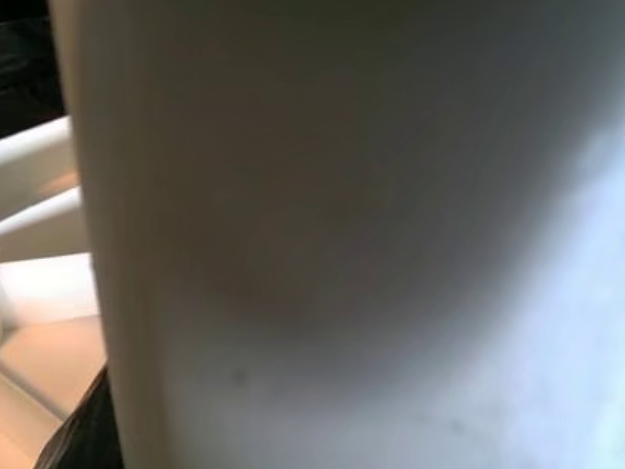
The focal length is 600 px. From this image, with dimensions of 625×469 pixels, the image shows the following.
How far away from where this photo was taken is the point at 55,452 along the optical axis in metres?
0.063

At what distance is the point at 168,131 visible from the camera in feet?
0.155

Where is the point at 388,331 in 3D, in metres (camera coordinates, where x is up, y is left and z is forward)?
(-0.008, -0.006, 0.050)

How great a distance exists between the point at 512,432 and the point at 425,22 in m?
0.035

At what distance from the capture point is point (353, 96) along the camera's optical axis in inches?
1.76

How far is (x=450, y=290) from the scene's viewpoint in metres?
0.050

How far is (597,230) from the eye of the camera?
0.166 feet

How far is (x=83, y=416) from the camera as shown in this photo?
0.214 ft

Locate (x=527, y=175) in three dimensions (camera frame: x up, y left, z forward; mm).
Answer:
(4, -16, 47)

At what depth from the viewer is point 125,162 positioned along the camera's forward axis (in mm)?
49

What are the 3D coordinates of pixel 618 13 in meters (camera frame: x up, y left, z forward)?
(0.016, -0.022, 0.046)

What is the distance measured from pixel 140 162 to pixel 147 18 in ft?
0.037

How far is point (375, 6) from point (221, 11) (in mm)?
11

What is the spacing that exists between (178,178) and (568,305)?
0.112 feet

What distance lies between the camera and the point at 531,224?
0.049m

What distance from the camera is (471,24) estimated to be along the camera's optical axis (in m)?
0.044

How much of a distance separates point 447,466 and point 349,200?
0.026 meters
